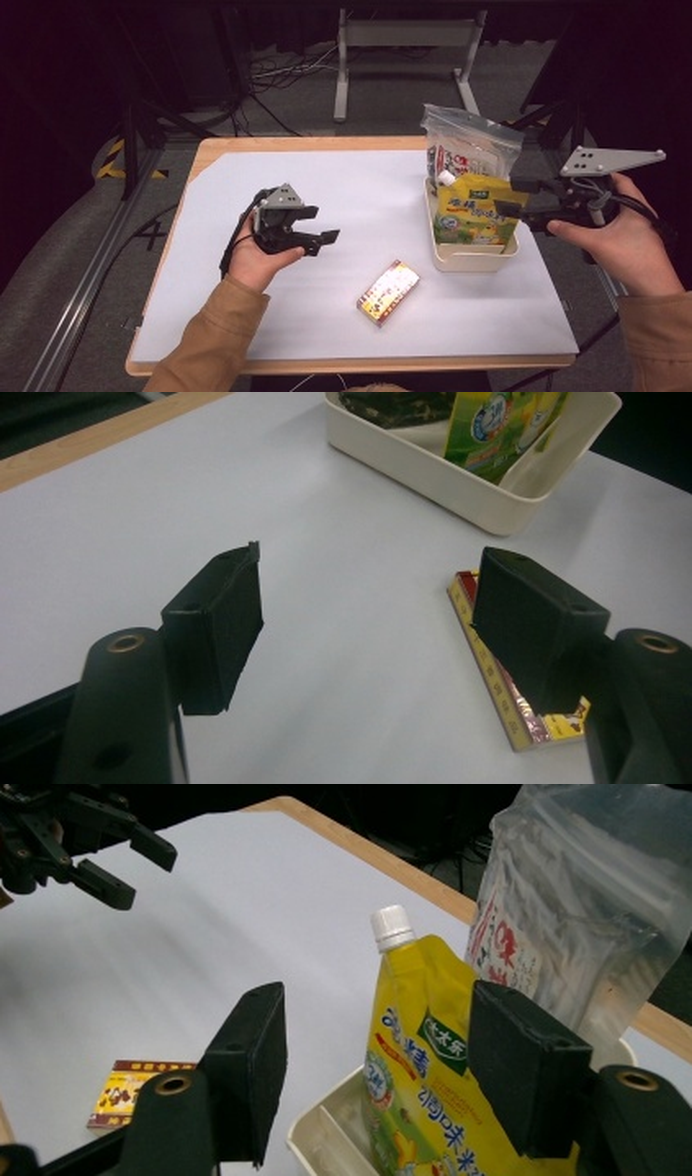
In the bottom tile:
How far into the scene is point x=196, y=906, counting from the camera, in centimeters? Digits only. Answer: 50.9
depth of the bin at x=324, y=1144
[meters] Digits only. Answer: 0.304
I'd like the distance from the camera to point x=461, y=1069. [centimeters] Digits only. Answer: 18.0
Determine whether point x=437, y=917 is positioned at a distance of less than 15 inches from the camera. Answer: No
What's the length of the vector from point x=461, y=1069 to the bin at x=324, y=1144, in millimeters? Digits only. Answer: 168
